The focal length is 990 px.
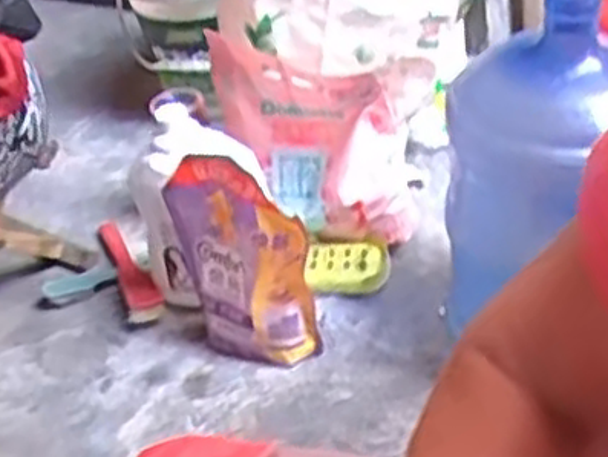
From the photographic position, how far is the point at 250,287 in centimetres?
111.5

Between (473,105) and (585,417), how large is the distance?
0.711 meters

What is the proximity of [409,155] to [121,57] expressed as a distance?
0.657 m

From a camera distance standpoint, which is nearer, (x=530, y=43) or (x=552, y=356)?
(x=552, y=356)

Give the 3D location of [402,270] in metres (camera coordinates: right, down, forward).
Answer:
(0.129, 0.055, 1.303)

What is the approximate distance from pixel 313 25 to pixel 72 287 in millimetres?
471

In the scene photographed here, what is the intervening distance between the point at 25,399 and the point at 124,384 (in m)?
0.118

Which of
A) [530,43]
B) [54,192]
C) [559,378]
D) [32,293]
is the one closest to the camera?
[559,378]

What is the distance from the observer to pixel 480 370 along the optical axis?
0.336 m

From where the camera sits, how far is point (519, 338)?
333 mm

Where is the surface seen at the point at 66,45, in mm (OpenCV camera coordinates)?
(-437, -339, 1865)

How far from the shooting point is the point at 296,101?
121.7 cm

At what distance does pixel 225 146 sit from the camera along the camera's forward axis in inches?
46.86

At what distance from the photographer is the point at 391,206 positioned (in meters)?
1.291

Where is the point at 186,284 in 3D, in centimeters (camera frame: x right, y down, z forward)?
(-14.6, 6.9, 125.7)

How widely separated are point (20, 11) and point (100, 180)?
0.381m

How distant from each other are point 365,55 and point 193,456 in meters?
0.671

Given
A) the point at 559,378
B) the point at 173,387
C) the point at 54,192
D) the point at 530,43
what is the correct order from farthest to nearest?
the point at 54,192
the point at 173,387
the point at 530,43
the point at 559,378

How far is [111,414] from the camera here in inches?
45.79

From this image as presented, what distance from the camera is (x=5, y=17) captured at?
1.216m

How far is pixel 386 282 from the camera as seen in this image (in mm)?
1283

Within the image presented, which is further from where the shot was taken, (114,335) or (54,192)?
(54,192)

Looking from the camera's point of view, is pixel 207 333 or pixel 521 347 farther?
pixel 207 333
